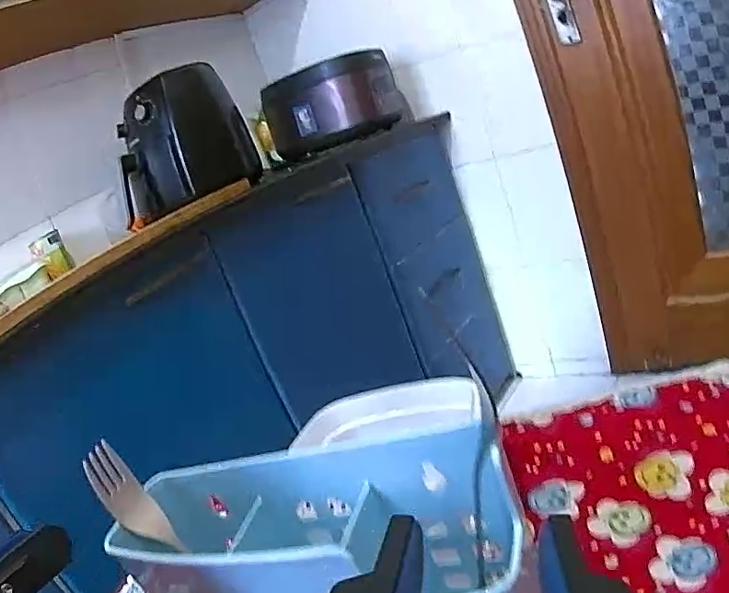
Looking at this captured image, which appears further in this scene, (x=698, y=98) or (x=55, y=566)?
(x=698, y=98)

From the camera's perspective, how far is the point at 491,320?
1.524 meters

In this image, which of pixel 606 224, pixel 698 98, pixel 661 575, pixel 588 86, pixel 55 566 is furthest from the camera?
pixel 606 224

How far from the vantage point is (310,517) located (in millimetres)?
258

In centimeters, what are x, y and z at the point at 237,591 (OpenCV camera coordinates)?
(-5.5, 11.3, 19.9)

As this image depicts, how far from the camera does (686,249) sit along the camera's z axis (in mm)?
1163

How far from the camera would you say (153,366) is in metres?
0.745

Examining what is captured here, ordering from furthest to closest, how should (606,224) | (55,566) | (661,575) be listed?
(606,224)
(661,575)
(55,566)

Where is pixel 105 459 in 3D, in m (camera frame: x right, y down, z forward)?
(-0.134, 0.075, 0.256)

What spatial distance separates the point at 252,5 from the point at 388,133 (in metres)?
0.756

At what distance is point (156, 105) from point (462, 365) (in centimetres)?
93.3

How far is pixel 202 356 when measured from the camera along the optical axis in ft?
2.665

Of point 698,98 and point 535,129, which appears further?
point 535,129

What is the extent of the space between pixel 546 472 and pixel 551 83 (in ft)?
3.509

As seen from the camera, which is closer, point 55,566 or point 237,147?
point 55,566

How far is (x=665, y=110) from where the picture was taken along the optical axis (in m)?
1.067

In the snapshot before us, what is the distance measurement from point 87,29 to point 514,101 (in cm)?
103.6

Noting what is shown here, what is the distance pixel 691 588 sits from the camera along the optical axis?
0.742 ft

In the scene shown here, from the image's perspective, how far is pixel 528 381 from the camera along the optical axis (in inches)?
61.69

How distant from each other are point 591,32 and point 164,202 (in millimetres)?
952

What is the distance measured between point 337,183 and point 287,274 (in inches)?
8.99

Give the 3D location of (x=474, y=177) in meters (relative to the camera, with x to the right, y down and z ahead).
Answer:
(0.275, -0.314, 1.428)

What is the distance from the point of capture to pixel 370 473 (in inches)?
9.32
